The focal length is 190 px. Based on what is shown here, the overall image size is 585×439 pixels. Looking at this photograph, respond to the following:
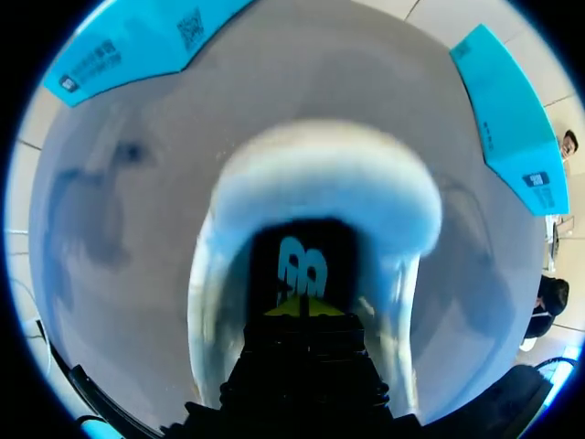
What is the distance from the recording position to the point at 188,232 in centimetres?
12.8

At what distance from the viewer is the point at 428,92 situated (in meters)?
0.17

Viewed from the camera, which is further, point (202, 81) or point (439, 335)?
point (439, 335)

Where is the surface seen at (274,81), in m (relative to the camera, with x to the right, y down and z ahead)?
(-0.028, -0.132, 0.141)

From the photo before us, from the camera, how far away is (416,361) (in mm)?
154

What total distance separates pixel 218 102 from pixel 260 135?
0.186ft

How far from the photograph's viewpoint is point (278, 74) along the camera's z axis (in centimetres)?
14.1

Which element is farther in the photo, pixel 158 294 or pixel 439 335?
pixel 439 335

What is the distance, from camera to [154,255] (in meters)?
0.12

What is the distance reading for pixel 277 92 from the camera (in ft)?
0.46

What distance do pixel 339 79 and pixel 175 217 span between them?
0.20m

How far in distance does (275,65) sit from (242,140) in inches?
3.72

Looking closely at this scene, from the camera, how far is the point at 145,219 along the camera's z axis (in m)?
0.12

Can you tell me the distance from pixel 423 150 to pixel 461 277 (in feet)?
0.49

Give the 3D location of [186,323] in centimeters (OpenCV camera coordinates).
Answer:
(-10.1, 8.3, 12.5)

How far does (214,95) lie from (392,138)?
0.559ft

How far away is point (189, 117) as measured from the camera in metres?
0.13

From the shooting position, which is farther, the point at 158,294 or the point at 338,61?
the point at 338,61

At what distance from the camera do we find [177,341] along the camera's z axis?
122 millimetres

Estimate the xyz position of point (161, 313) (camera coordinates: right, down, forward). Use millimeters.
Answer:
(-127, 78, 122)

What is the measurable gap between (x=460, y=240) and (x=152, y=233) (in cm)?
30.3
